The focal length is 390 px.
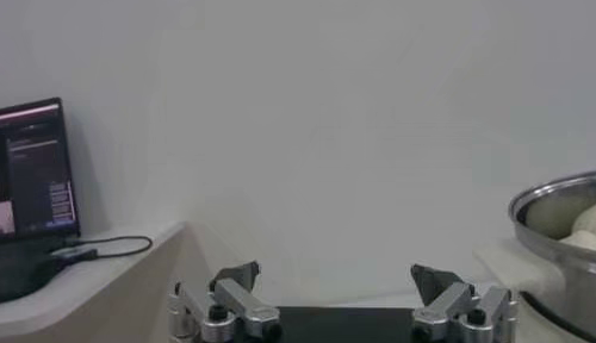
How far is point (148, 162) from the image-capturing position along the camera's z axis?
2.462 feet

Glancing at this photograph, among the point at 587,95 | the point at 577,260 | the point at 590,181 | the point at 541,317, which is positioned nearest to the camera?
the point at 577,260

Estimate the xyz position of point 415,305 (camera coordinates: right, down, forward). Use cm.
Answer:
(20.1, 22.9, 65.6)

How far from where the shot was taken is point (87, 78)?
2.446 ft

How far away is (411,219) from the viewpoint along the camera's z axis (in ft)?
2.263

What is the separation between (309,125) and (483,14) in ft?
1.115

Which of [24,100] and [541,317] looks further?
[24,100]

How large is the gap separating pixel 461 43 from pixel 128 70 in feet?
1.931

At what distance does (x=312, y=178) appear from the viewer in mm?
706

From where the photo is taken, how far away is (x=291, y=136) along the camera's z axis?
0.701 m

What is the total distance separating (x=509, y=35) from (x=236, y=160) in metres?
0.511

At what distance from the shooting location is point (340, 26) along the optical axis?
661 millimetres

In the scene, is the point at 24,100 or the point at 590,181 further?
the point at 24,100

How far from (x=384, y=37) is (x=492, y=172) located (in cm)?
29.6

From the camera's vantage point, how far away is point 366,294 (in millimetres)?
722

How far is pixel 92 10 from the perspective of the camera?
725 millimetres

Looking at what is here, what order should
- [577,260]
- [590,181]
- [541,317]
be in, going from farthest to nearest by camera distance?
[590,181] > [541,317] > [577,260]

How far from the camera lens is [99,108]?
75.0cm

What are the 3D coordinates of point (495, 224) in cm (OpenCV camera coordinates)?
(34.8, 9.3, 66.8)

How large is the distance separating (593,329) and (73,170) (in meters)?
0.830

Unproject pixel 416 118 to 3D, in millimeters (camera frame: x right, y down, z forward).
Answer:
(204, -91, 663)

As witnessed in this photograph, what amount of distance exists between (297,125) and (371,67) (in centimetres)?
16.2

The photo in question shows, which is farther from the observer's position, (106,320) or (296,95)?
(106,320)
